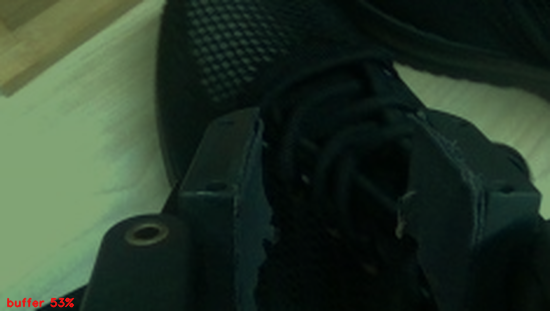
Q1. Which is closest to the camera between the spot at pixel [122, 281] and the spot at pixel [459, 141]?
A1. I'd say the spot at pixel [122, 281].

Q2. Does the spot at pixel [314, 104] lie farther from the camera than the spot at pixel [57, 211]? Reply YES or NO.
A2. NO.

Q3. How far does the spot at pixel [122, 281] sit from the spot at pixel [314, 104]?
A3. I get 10.6 cm.

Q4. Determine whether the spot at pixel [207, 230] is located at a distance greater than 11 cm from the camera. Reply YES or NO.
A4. NO.

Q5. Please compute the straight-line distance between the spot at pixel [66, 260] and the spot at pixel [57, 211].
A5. My estimate is 2.2 cm.

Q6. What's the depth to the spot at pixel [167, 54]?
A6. Somewhere near 20.0 cm.

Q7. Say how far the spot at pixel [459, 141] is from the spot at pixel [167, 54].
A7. Around 13.8 cm.

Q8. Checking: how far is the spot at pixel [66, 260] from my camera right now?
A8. Around 21.6 cm.

